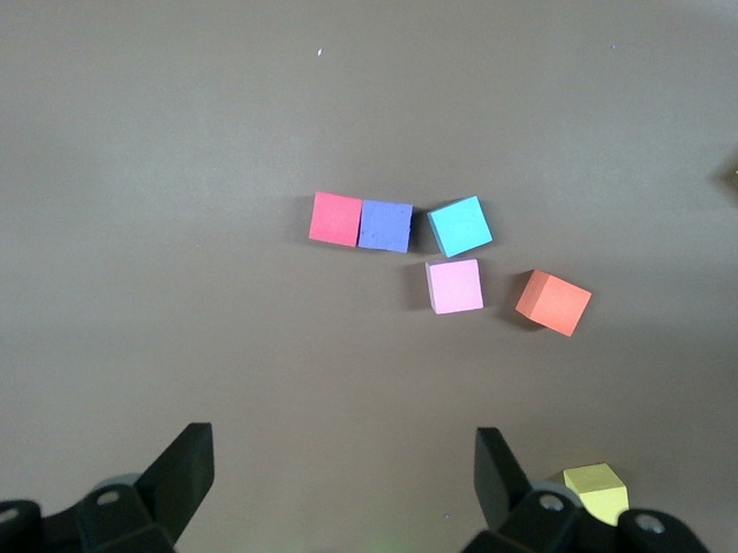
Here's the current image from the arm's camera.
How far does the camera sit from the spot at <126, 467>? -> About 67.3 cm.
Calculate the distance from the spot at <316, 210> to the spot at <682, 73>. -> About 50.5 cm.
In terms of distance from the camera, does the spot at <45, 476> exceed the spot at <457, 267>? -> Yes.
